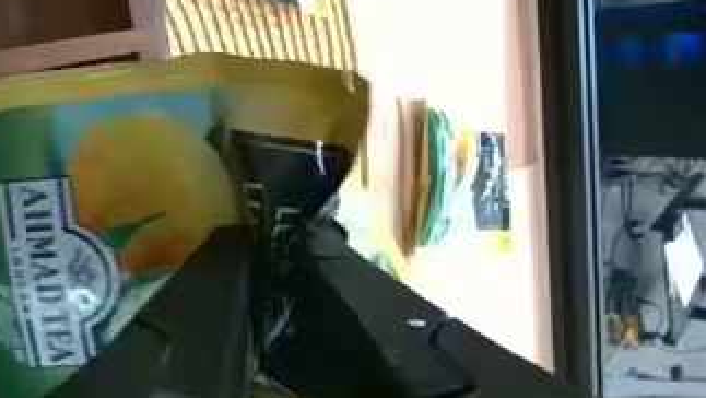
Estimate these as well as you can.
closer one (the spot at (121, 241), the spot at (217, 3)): The spot at (121, 241).
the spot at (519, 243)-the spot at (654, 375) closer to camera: The spot at (519, 243).
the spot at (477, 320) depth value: 33.8 centimeters.
